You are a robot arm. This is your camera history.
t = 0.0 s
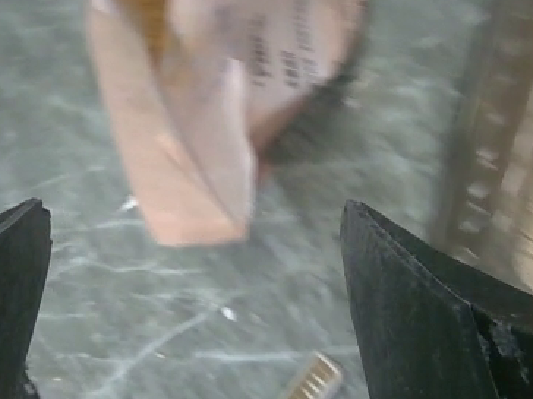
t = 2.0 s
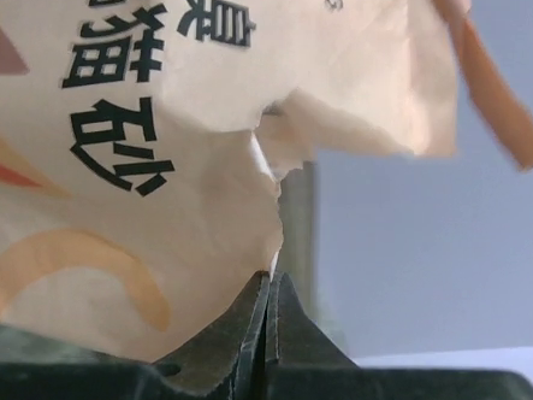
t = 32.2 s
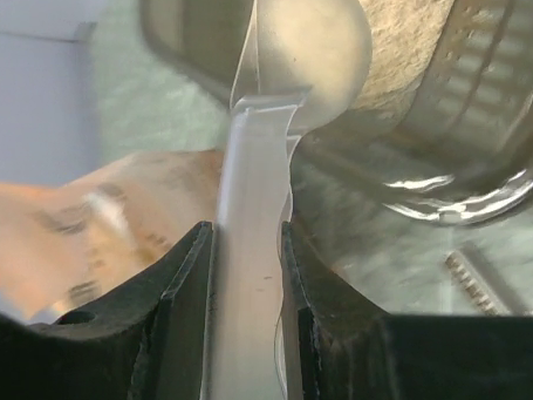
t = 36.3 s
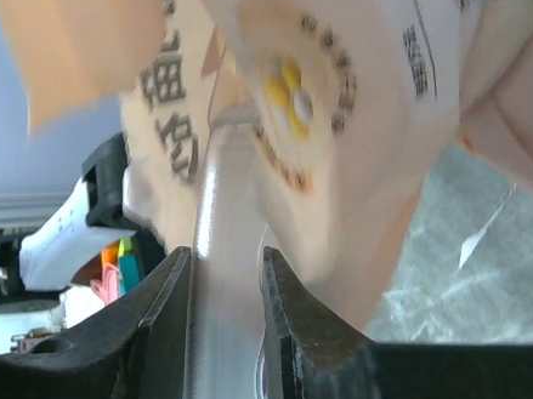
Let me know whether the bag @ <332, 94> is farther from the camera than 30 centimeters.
No
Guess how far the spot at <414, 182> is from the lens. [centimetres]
Depth: 14.4 centimeters.
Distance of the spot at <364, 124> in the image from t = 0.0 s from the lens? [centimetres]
33.4 centimeters, roughly.
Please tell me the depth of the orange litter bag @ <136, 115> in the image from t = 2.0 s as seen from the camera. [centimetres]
12.3 centimeters, roughly.
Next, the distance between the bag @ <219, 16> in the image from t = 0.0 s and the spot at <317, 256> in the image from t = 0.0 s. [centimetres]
approx 18.2 centimeters
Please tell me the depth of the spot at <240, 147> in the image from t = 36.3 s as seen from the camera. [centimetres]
Maybe 15.4 centimeters.
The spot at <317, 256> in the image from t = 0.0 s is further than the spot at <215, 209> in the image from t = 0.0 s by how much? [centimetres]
14.2 centimeters behind.
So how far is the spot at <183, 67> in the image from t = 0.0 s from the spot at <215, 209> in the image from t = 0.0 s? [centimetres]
My estimate is 4.9 centimeters.
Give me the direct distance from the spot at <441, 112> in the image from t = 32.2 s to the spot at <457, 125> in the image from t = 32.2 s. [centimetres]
About 1.1 centimeters.
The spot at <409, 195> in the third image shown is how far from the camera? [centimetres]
21.6 centimeters, roughly.
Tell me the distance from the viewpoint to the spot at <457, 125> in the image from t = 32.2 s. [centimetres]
The spot at <457, 125> in the image from t = 32.2 s sits about 19.8 centimeters away.
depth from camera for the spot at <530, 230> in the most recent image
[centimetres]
Around 20.4 centimeters.
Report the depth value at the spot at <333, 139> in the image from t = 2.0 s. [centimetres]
Close to 14.6 centimeters.
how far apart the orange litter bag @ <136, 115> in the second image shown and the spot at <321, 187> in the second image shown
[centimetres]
Around 65.6 centimeters, point to point.
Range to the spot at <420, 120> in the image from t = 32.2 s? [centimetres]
Looks like 21.4 centimeters.
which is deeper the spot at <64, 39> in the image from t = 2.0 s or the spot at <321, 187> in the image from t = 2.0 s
The spot at <321, 187> in the image from t = 2.0 s lies farther out.
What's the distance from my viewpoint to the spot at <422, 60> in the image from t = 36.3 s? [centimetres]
Approximately 12.2 centimeters.
